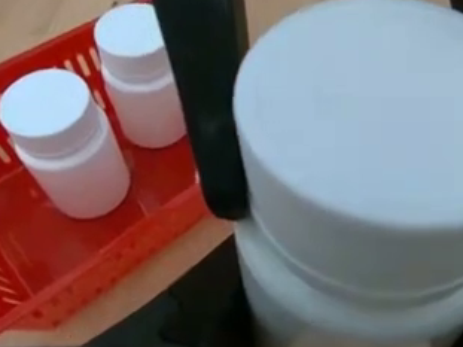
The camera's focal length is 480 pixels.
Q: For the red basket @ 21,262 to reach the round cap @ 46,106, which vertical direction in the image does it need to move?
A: Up.
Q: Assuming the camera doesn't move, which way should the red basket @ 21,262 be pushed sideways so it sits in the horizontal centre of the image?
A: Right.
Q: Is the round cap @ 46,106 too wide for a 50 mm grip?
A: No.
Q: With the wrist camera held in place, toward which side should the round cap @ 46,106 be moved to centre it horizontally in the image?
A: Right.
